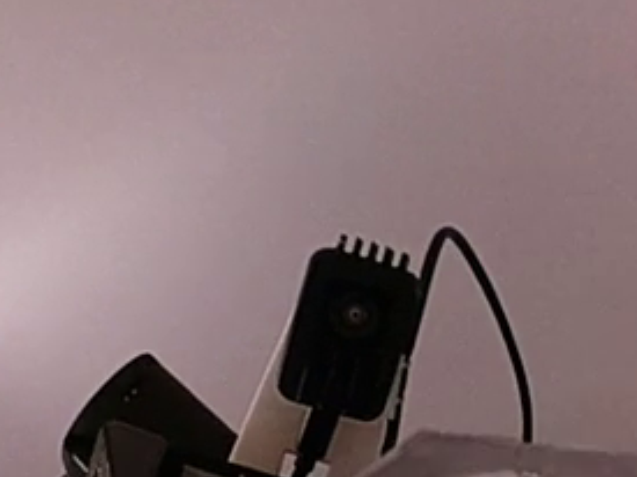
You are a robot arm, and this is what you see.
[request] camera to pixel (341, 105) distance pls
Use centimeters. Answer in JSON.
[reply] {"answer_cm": 69.7}
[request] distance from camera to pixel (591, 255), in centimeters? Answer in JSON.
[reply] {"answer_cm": 65.4}
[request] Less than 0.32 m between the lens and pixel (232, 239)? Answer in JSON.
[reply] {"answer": false}
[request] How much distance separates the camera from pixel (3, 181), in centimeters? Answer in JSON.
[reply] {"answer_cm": 77.6}
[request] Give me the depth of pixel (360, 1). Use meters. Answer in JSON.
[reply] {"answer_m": 0.690}
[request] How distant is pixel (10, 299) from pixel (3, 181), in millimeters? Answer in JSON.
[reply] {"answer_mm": 118}
